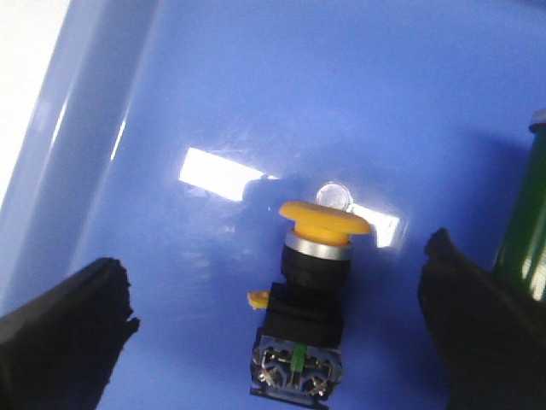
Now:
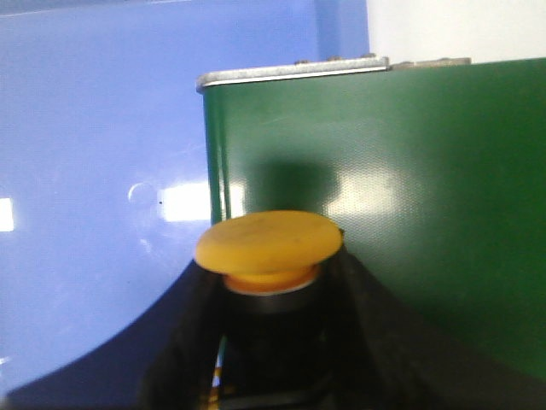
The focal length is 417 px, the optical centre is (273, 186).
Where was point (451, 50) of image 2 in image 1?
out of view
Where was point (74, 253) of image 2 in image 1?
[233, 230]
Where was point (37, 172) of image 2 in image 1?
[227, 120]
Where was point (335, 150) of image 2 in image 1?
out of view
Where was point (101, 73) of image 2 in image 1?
[347, 37]
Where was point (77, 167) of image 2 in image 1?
[275, 134]
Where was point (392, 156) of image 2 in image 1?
out of view
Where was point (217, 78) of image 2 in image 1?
out of view
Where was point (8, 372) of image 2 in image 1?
hidden
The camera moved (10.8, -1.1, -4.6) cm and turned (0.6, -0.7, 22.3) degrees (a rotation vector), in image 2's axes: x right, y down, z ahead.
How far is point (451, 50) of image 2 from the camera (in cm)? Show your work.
Match in image 1: out of view, so can't triangulate
Estimated depth ≈ 23.6 cm
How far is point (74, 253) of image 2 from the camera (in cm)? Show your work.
Match in image 1: (233, 230)
Lens distortion: small
With the camera's turn undone = (233, 230) rotated by (-0.6, 0.7, -22.3) degrees = (258, 245)
Shift in x = 258 − 74 = 184 px
Pixels from centre = 258 − 273 = -15 px
Depth = (focal length × move right − pixels from centre × move ahead) ÷ shift = (417 × 10.8 − (-15) × (-4.6)) ÷ 184 = (4503.6 − 69) ÷ 184 = 4434.6 ÷ 184 = 24.1 cm
